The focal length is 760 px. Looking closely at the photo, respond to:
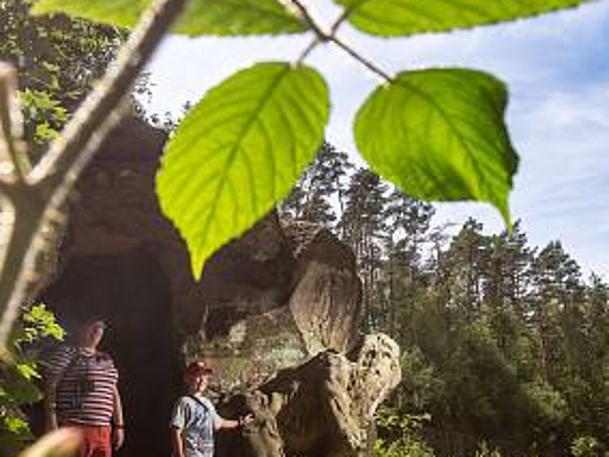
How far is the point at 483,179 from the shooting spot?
37cm

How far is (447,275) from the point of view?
47777 millimetres

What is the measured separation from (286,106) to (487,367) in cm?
3821

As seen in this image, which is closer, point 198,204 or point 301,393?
point 198,204

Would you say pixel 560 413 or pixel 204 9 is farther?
pixel 560 413

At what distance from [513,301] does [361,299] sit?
37.5m

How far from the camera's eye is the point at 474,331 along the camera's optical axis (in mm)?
38144

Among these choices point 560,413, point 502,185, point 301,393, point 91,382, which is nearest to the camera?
point 502,185

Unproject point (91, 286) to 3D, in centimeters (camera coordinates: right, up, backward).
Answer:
(-312, -83, -1119)

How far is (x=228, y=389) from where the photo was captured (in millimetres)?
9692

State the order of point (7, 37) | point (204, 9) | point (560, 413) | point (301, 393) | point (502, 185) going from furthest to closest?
point (560, 413)
point (301, 393)
point (7, 37)
point (502, 185)
point (204, 9)

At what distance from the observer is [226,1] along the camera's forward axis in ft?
0.98

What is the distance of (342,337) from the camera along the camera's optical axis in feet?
40.2

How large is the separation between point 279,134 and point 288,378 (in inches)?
381

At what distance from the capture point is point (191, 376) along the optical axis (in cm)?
701

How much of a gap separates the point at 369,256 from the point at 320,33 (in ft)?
148

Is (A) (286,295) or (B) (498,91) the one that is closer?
(B) (498,91)

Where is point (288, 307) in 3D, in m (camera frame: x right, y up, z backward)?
(-0.23, -1.11, -10.91)

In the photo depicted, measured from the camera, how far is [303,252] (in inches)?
453

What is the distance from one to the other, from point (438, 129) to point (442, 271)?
48301 mm

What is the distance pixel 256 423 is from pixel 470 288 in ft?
133

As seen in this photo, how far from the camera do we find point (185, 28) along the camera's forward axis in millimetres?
327

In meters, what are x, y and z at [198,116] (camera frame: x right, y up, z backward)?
(-0.05, 0.05, -0.32)
